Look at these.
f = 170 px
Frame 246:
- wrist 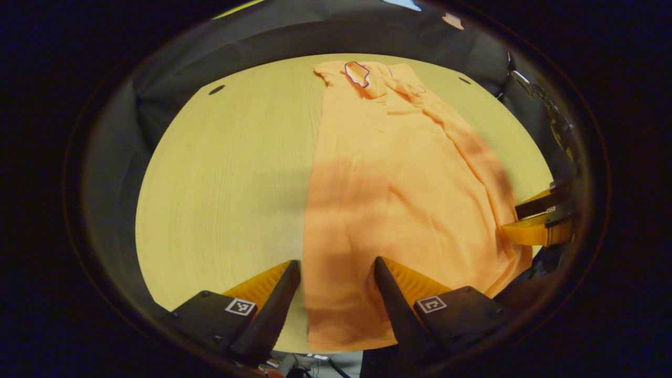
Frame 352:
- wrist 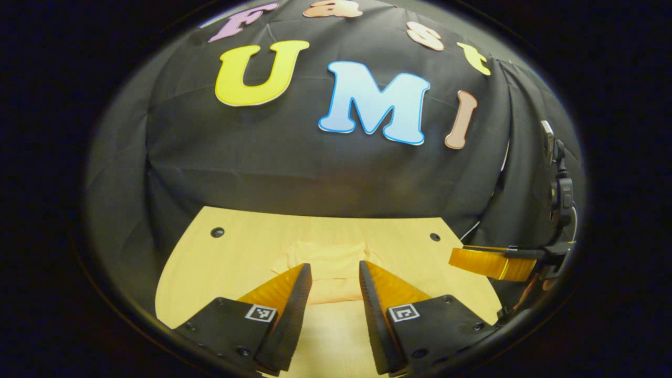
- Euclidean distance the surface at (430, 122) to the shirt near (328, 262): 71.2 cm
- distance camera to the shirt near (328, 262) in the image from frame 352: 49.3 cm
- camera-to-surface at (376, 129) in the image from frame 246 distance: 21.1 cm
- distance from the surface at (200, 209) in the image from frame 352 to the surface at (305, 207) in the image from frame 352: 55.0 cm
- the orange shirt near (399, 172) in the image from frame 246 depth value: 18.2 cm
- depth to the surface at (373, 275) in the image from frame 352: 11.4 cm
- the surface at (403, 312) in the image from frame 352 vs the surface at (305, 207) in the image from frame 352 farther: The surface at (305, 207) in the image from frame 352
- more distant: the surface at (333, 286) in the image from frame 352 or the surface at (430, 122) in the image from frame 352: The surface at (430, 122) in the image from frame 352
